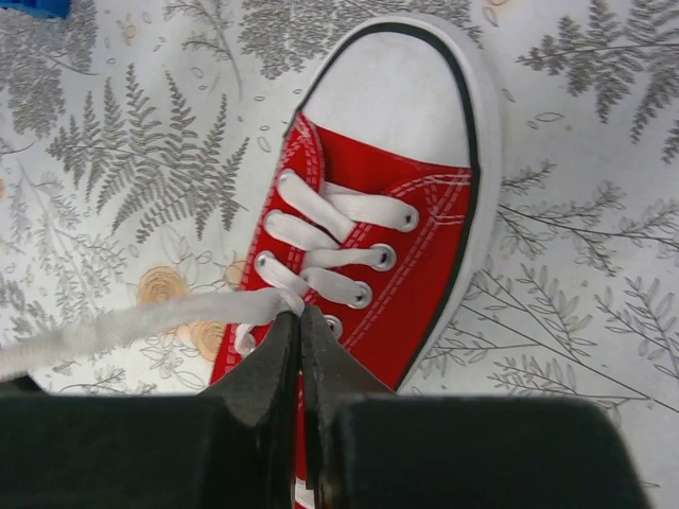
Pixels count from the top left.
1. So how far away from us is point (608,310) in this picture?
180 millimeters.
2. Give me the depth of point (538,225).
188 millimeters.
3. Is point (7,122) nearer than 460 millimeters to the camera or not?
Yes.
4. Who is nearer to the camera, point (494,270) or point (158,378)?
Point (494,270).
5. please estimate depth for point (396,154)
163 millimeters.
